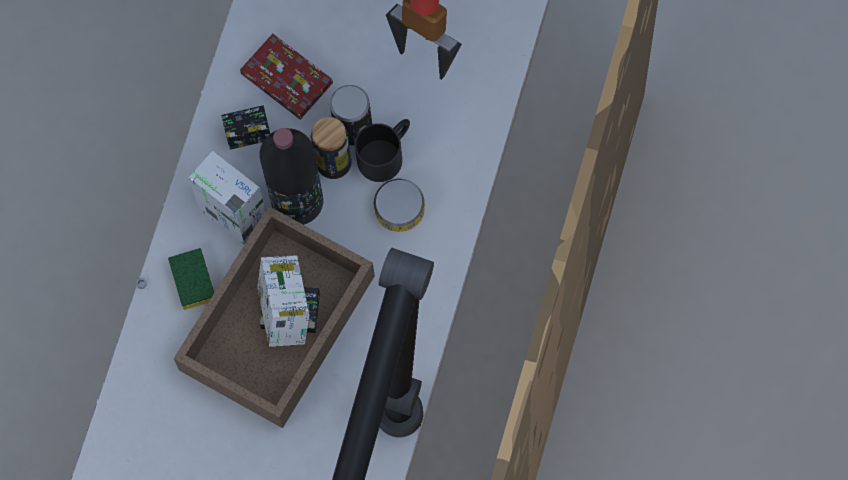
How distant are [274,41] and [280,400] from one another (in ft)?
2.132

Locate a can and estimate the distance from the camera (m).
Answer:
[399, 205], 4.339 m

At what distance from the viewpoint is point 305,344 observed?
4.302 metres

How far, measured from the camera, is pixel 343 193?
14.386 ft

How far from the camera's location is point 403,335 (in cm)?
377.2

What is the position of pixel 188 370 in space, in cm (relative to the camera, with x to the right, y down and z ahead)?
(-38.5, 21.3, 425.1)

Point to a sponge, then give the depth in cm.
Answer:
[191, 278], 431.7 cm

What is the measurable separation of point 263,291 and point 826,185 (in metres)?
1.422

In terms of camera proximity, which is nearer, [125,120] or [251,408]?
[251,408]

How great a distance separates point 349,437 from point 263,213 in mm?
681

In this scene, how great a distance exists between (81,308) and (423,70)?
3.456ft

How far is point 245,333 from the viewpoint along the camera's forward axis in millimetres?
4310

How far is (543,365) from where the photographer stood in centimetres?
423.3

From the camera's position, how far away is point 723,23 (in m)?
5.288

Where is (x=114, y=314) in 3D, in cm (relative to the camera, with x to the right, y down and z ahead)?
(-61.0, 14.7, 513.2)

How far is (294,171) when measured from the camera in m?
4.139

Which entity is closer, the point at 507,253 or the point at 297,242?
the point at 297,242

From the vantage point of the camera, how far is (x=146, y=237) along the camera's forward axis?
16.993ft
